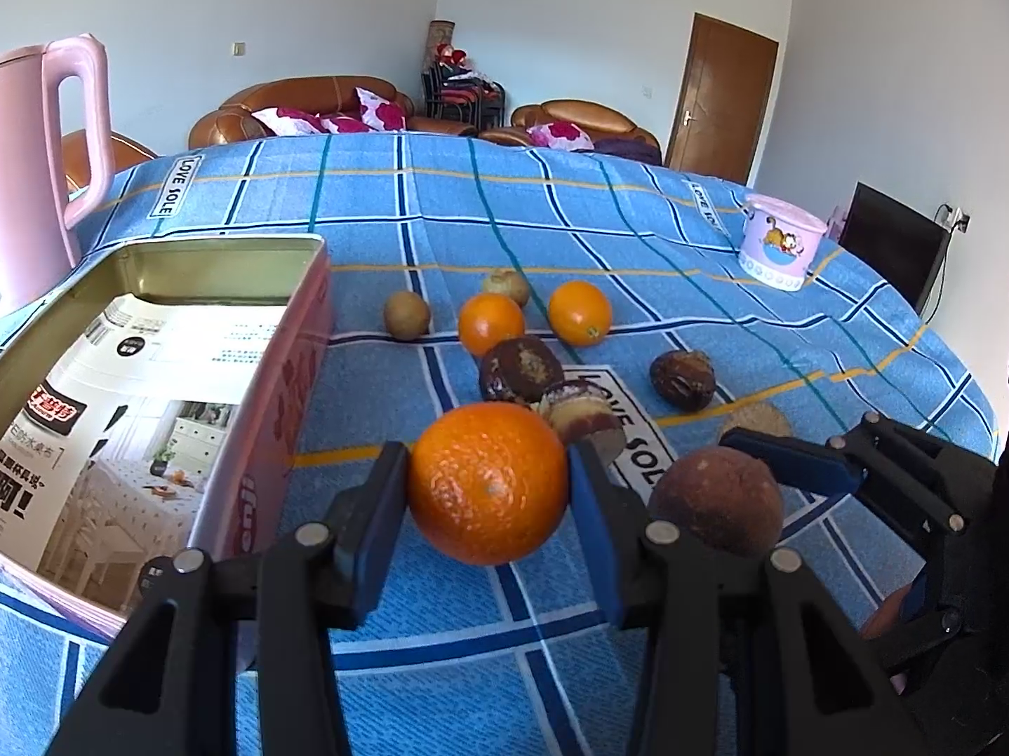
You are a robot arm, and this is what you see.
Q: how far is the orange seen at <485, 482> from the pink tin box seen at <279, 267> in real life
Options: 619 mm | 97 mm | 334 mm | 180 mm
A: 180 mm
Q: Width of the orange seen at <485, 482> please.
Options: 42 mm | 18 mm | 65 mm | 27 mm
A: 42 mm
Q: please estimate depth for the orange seen at <485, 482>
Options: 101 mm | 206 mm | 853 mm | 419 mm
A: 101 mm
Q: How far is the pink tin box seen at <279, 267> from me, looking through this camera?
Options: 465 mm | 216 mm
A: 216 mm
